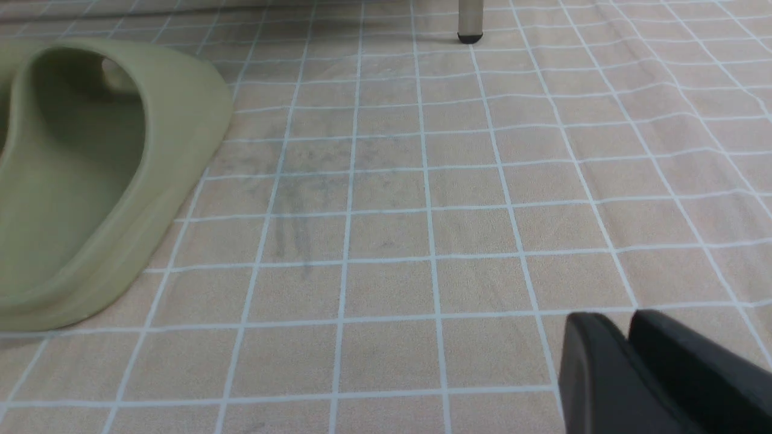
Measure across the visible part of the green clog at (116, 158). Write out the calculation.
Actual size ≈ 14.2 cm
Opposite edges: (116, 40), (116, 299)
Apparent size = 299 − 40 = 259 px
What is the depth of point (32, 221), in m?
0.31
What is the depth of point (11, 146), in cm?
30.0
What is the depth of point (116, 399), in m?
0.26
